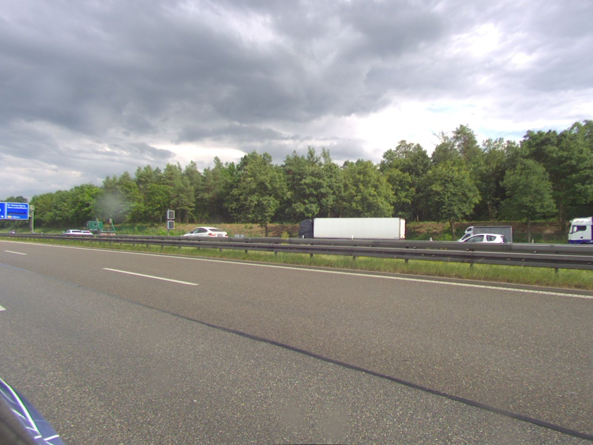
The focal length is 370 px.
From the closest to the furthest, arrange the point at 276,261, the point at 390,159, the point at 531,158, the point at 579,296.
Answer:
the point at 579,296 < the point at 276,261 < the point at 531,158 < the point at 390,159

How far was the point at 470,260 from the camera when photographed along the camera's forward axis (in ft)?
31.8

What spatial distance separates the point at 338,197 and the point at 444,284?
5672cm

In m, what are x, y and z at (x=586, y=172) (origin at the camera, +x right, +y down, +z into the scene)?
(38.86, -6.43, 47.62)

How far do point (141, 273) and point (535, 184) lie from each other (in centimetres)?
4841

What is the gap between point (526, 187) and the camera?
150ft

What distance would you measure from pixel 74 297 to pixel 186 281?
2.73m

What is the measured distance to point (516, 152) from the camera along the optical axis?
61.7 meters

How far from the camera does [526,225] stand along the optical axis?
58.0 metres

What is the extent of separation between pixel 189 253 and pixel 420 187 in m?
53.9

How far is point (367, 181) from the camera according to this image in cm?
5879

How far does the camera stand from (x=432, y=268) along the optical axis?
1020cm

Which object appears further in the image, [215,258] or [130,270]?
[215,258]

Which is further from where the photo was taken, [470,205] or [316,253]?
[470,205]

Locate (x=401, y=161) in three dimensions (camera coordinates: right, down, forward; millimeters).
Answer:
(19854, -11249, 68768)

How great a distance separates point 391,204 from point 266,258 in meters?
51.9

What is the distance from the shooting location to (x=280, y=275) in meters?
10.8

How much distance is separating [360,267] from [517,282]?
4.55m

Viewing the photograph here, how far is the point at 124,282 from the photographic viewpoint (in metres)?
10.4

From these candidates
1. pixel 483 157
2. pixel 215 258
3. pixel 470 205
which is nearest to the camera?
pixel 215 258

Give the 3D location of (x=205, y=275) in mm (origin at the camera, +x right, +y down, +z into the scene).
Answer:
(-2736, 1561, 11393)

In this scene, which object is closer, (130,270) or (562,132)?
(130,270)

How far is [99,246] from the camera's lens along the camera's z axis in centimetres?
2788
